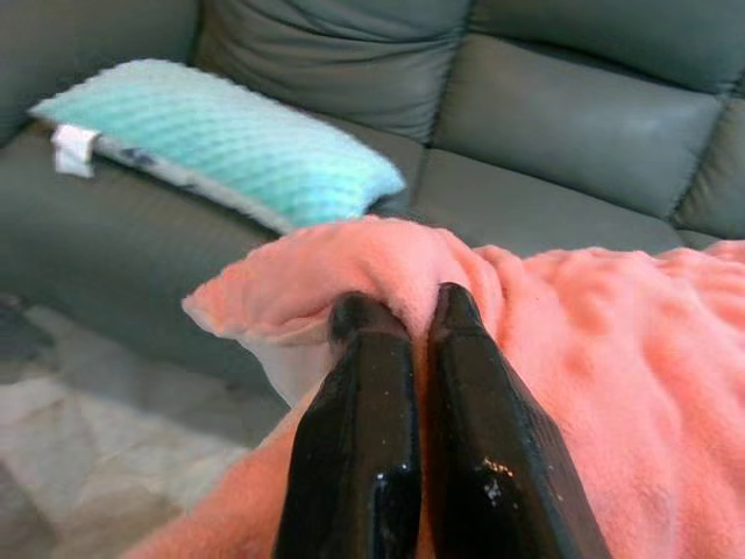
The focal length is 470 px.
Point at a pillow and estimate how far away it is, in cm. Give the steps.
Location: (175, 121)
Edges: (85, 83), (368, 205)
Apparent span = √((368 − 85)² + (205 − 83)²) = 308 px
Real span ≈ 41.4 cm
Depth = focal length × real span ÷ apparent span = 470 × 41.4 ÷ 308 = 63.2 cm
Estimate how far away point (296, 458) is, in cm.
6.4
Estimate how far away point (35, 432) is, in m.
0.87
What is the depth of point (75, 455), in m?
0.86
